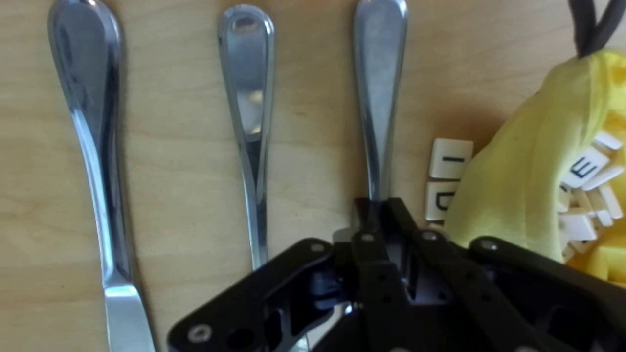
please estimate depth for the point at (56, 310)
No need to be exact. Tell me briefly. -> 164 millimetres or so.
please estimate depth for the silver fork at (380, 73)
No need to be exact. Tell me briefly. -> 157 millimetres or so.
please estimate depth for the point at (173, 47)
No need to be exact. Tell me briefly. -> 148 millimetres or so.
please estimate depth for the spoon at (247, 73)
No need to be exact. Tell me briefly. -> 152 millimetres or so.
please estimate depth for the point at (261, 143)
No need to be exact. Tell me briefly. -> 159 millimetres or so.
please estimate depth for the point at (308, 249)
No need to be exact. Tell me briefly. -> 118 millimetres or so.
